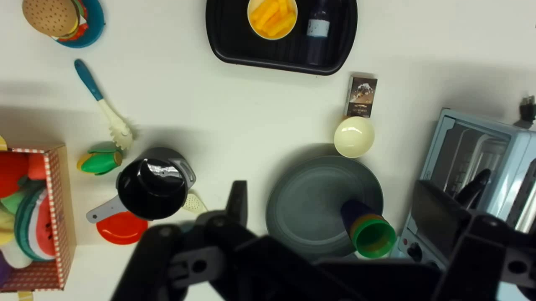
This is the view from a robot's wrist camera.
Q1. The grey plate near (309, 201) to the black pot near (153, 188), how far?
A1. About 319mm

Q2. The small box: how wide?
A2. About 51mm

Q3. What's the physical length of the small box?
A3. About 83mm

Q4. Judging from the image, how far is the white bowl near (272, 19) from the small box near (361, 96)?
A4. About 219mm

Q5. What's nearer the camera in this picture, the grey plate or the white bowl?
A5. The white bowl

